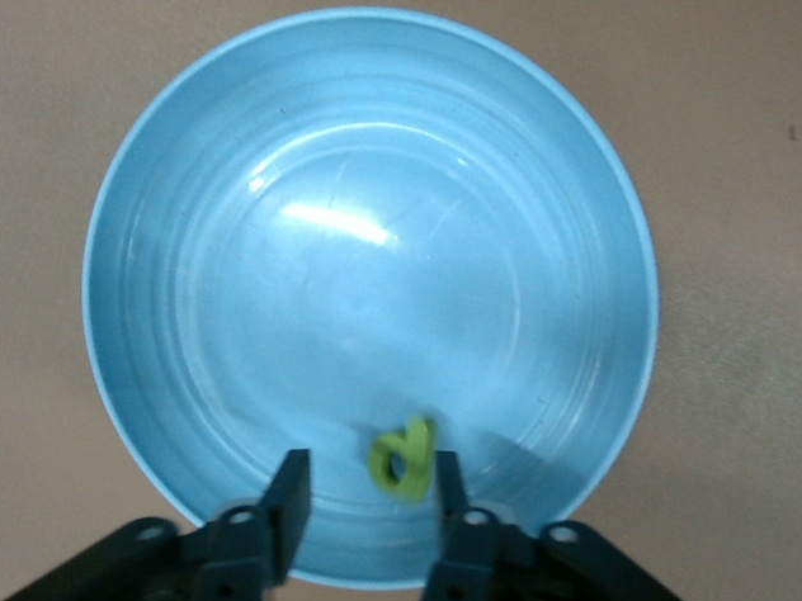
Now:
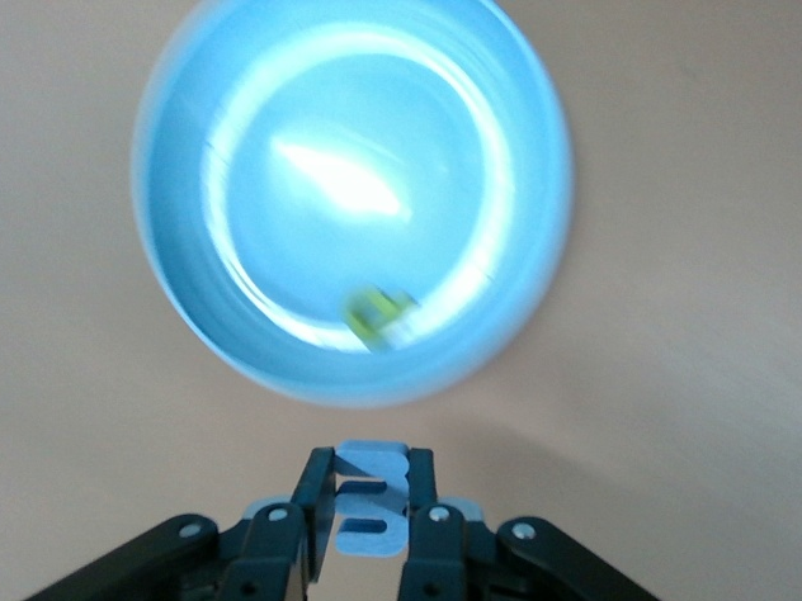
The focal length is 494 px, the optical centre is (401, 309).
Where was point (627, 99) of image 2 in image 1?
[709, 170]
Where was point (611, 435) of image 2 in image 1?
[711, 579]
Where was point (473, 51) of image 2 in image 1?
[511, 126]
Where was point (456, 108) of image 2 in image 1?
[490, 197]
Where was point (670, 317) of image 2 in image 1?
[778, 436]
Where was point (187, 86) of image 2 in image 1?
[133, 195]
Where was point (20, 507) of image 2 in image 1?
out of view
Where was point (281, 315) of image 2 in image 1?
hidden
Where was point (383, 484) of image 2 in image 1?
moved
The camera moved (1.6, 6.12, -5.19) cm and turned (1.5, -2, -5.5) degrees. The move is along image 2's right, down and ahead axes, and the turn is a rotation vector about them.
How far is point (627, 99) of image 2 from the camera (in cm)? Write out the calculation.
Same point in image 1: (709, 170)
Lens distortion: small
Corrected for the turn = (709, 170) rotated by (-1.5, 2, 5.5) degrees = (743, 212)
Disparity in x = 743 − 627 = 116 px
Pixels from centre = 743 − 401 = 342 px
Depth = (focal length × move right − pixels from centre × move ahead) ÷ disparity = (494 × 1.6 − 342 × (-5.19)) ÷ 116 = (790.4 − (-1774.98)) ÷ 116 = 2565.38 ÷ 116 = 22.1 cm
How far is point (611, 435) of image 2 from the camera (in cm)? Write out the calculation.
Same point in image 1: (711, 579)
Lens distortion: small
Corrected for the turn = (711, 579) rotated by (-1.5, 2, 5.5) degrees = (711, 633)
Disparity in y = 633 − 435 = 198 px
Pixels from centre = 633 − 309 = 324 px
Depth = (focal length × move down − pixels from centre × move ahead) ÷ disparity = (494 × 6.12 − 324 × (-5.19)) ÷ 198 = (3023.28 − (-1681.56)) ÷ 198 = 4704.84 ÷ 198 = 23.8 cm
